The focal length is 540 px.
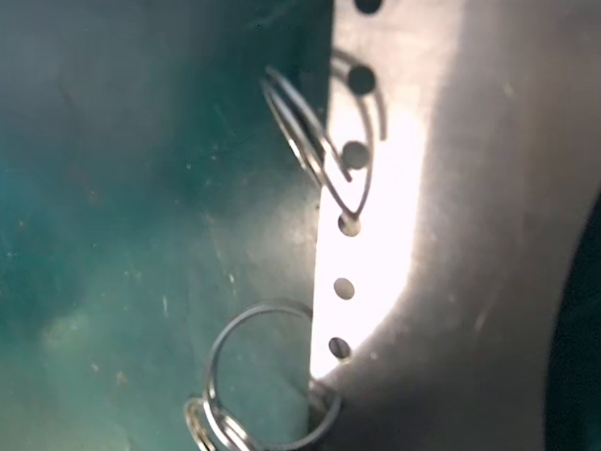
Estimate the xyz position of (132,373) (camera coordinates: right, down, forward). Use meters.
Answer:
(-0.046, 0.036, 0.149)

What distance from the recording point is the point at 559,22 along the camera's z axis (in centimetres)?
6.5

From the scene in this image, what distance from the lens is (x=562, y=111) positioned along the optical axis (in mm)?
69

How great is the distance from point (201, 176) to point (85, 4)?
0.045 metres

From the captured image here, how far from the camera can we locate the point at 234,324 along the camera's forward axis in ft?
0.391

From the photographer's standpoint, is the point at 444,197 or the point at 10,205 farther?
the point at 10,205

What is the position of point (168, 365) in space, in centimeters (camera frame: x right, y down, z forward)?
(-3.3, 3.2, 13.8)

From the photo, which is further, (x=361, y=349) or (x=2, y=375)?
(x=2, y=375)

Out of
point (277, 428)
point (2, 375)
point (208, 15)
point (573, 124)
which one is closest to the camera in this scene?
point (573, 124)

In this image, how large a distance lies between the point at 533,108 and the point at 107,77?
0.089 m

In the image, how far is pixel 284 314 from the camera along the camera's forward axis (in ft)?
0.360

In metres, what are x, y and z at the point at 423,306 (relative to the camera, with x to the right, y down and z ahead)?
(0.019, 0.011, 0.089)

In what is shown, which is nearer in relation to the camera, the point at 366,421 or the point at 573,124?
the point at 573,124

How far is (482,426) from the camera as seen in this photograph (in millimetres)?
90

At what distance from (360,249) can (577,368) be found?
3.4 cm

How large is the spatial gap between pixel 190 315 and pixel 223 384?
0.017 metres

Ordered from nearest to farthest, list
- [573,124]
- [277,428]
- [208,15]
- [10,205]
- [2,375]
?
[573,124] < [208,15] < [277,428] < [10,205] < [2,375]

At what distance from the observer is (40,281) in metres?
0.163

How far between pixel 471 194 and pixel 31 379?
168 mm

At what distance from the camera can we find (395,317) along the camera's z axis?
3.62 inches

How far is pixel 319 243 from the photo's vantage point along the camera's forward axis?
96 millimetres

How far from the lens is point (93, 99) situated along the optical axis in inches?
4.83

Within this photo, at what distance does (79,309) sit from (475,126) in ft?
0.404
